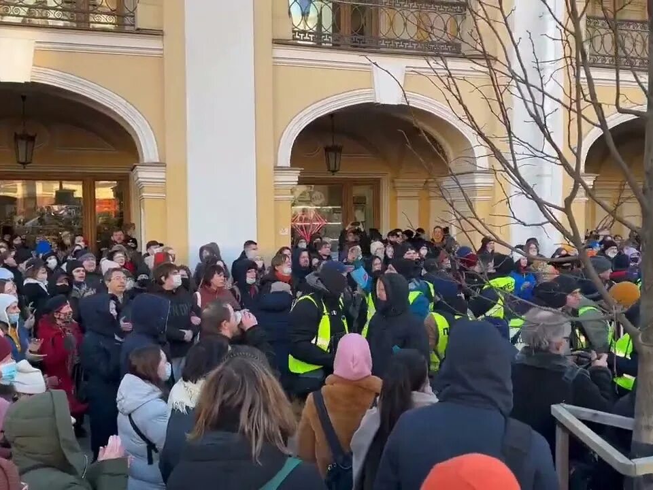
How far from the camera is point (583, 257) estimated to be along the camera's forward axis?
7.62ft

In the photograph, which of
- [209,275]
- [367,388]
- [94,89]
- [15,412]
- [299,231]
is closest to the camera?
[15,412]

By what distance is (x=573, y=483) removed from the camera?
329 cm

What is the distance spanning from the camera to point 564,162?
7.48ft

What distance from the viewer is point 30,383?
3608mm

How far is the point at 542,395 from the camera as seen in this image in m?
3.41

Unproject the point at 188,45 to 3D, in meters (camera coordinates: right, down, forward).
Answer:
(-1.96, -2.83, 9.98)

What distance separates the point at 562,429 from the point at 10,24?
882 centimetres

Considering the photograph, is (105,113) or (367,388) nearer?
(367,388)

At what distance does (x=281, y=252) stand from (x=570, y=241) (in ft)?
16.9

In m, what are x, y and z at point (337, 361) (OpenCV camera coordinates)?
(0.05, 0.56, 3.37)

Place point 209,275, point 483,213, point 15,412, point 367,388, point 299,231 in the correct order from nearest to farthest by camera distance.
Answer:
point 15,412
point 367,388
point 209,275
point 483,213
point 299,231

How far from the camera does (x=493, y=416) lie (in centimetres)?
214

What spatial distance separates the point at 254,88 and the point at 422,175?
5575 mm

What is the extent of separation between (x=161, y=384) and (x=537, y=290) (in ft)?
11.0

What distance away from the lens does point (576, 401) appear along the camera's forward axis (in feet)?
11.4

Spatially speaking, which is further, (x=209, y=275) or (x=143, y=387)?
(x=209, y=275)

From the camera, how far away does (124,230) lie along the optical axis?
1225 centimetres

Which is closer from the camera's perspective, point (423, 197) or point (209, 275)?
point (209, 275)

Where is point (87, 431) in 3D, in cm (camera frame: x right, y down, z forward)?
(-208, 162, 613)

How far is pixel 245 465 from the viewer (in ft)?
7.05

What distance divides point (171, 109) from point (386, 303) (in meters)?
6.39

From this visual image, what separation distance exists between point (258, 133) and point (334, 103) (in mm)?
1330
